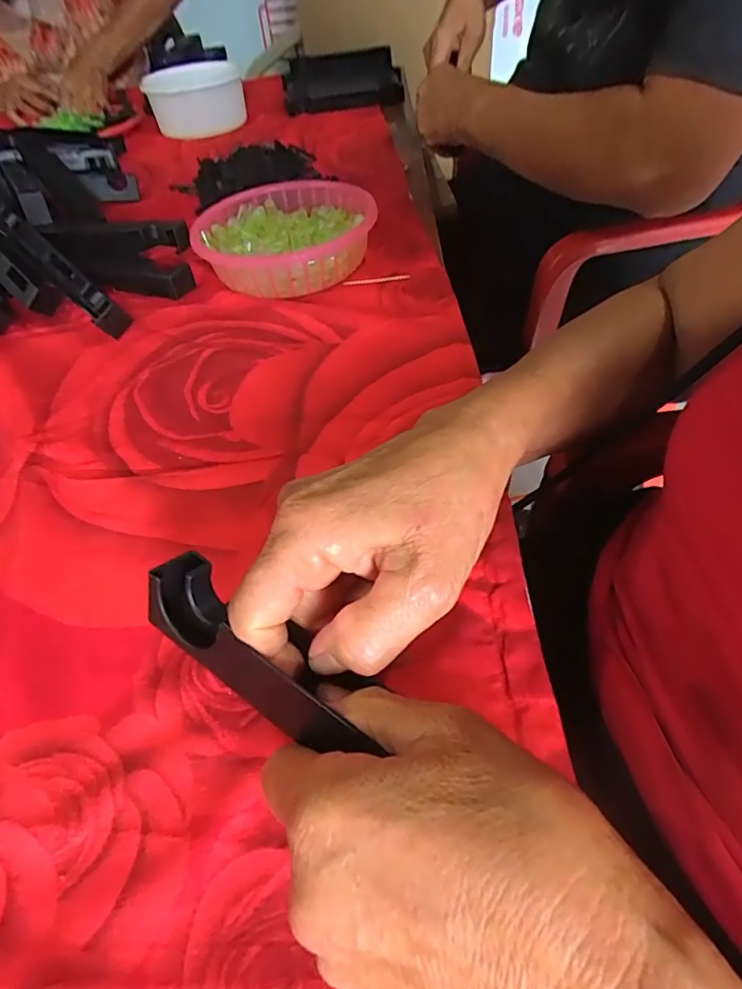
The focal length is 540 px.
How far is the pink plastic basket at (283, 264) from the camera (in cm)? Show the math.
Endpoints: (190, 240), (367, 240)
True span ≈ 16.9 cm
Apparent span = 367 − 190 = 177 px
Depth = focal length × true span ÷ apparent span = 540 × 16.9 ÷ 177 = 51.6 cm
